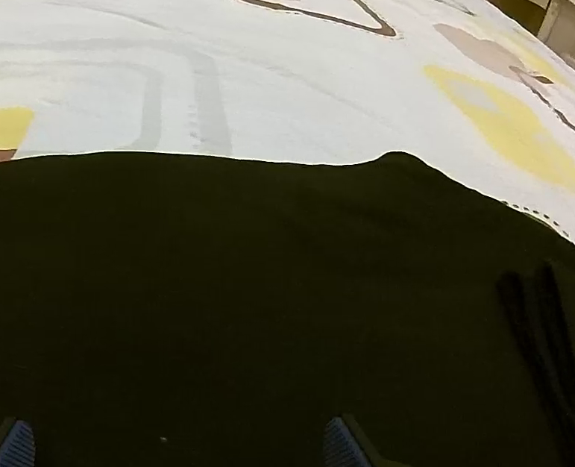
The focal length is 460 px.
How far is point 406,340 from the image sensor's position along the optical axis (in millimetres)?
178

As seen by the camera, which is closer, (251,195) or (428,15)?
(251,195)

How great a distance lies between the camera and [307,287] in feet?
0.594

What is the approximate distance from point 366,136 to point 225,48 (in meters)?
0.157

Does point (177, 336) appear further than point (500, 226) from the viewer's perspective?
No

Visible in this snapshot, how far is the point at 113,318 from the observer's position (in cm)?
14.4

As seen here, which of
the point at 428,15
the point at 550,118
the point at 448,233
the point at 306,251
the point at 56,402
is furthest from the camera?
the point at 428,15

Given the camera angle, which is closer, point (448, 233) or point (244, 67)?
point (448, 233)

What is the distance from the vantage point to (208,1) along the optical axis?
49.5 centimetres

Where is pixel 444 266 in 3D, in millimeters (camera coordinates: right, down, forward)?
(80, 14, 221)

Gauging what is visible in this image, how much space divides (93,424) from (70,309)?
0.140 ft

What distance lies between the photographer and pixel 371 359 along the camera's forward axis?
0.166 meters

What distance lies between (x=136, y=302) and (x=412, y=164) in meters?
0.185

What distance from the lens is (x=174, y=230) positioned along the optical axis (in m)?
0.179

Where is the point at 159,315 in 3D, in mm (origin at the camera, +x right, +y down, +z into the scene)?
(-44, 28, 150)

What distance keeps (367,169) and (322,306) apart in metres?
0.105

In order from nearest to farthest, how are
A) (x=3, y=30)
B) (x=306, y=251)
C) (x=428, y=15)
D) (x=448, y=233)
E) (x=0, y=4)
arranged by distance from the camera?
(x=306, y=251), (x=448, y=233), (x=3, y=30), (x=0, y=4), (x=428, y=15)

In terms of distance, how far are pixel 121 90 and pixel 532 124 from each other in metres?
0.480

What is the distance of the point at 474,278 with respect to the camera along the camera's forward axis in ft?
0.730

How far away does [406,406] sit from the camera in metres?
0.156

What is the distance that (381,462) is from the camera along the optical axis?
0.279 feet

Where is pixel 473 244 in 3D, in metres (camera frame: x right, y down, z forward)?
(0.104, 0.003, 0.241)

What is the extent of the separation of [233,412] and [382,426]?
53 mm
